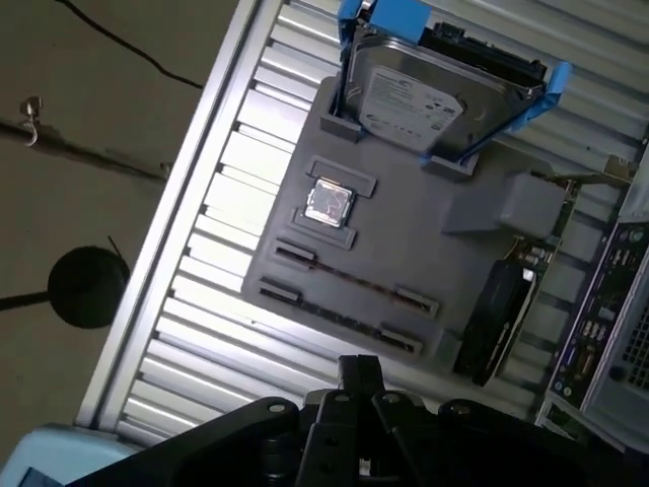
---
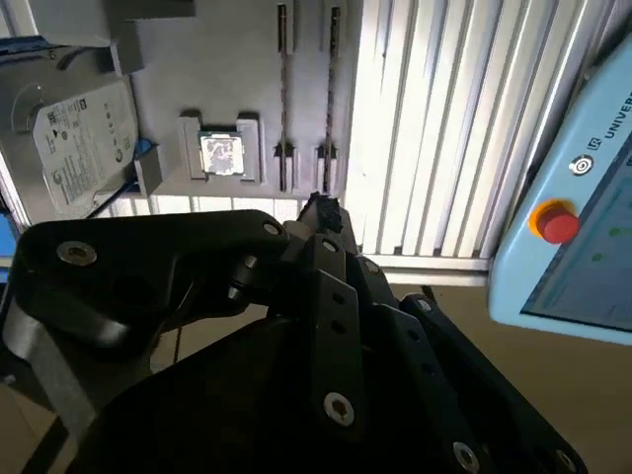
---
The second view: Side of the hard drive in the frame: left.
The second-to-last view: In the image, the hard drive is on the right.
